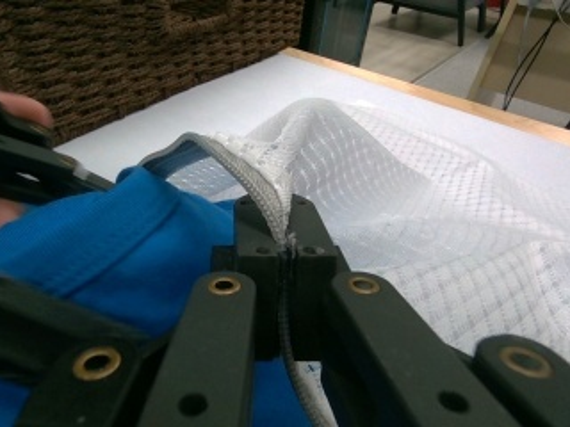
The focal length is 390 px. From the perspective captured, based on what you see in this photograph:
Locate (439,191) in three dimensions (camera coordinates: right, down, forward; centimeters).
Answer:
(10.3, -1.5, 27.2)

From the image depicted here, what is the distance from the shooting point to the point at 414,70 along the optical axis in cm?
217.2

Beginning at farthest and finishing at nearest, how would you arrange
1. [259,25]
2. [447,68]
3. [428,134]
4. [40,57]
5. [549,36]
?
[447,68] > [549,36] > [259,25] > [428,134] > [40,57]

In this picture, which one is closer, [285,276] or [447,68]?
[285,276]

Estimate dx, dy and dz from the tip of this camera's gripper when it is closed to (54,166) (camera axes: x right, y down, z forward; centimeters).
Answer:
(-7.1, -2.1, 0.4)

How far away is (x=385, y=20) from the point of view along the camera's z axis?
2.96 m

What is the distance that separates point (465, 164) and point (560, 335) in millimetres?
146

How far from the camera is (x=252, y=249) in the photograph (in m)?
0.08

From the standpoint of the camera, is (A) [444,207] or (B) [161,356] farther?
(A) [444,207]

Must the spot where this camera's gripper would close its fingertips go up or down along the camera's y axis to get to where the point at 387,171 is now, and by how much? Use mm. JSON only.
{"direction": "up", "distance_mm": 33}

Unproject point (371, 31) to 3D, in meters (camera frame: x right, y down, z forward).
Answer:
(0.588, -1.257, 2.718)

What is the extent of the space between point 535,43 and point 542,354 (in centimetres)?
139.0

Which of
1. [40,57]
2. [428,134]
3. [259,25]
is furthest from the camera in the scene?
[259,25]

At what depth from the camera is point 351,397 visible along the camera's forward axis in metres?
0.07

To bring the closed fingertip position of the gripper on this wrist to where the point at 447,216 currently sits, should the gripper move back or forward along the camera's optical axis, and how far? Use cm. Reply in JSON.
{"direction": "forward", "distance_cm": 13.8}

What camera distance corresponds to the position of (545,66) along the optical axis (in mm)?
1185

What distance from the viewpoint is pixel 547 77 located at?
1.20m

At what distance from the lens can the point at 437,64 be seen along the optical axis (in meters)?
2.26

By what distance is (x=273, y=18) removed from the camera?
435mm

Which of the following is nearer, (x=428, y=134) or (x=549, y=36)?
(x=428, y=134)

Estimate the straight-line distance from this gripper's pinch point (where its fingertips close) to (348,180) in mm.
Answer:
131

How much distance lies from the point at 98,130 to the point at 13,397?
0.926ft

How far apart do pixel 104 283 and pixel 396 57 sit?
8.223 feet

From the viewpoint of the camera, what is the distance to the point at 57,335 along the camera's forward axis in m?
0.07

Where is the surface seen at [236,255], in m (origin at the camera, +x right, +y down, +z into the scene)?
(-0.011, 0.009, 0.082)

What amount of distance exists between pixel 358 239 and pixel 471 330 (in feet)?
0.23
